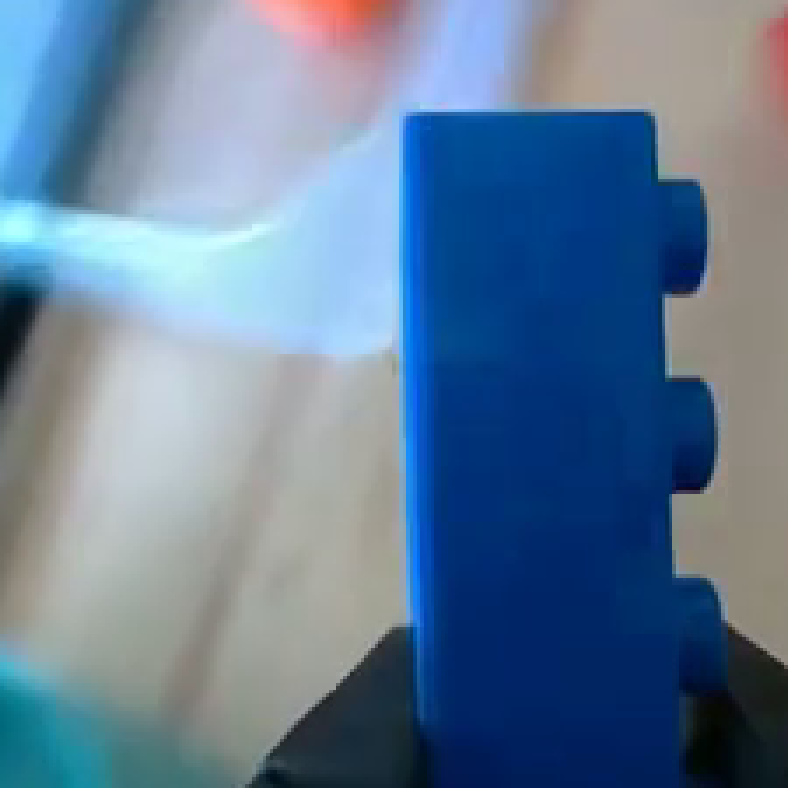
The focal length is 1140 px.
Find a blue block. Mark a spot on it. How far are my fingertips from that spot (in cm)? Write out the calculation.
Where the fingertips would meet: pixel (561, 688), depth ≈ 11.0 cm
Blue block: pixel (555, 239), depth ≈ 8.7 cm
Forward = object depth − fingertip depth = 8.7 − 11.0 = -2.3 cm
Right of the fingertips ≈ -0.3 cm
Down from the fingertips ≈ -3.8 cm
Total distance = √(forward² + right² + down²) = √((-2.3)² + (-0.3)² + (-3.8)²) = 4.5 cm
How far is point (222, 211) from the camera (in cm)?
32.5
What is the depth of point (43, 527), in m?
0.319
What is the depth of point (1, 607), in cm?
31.7
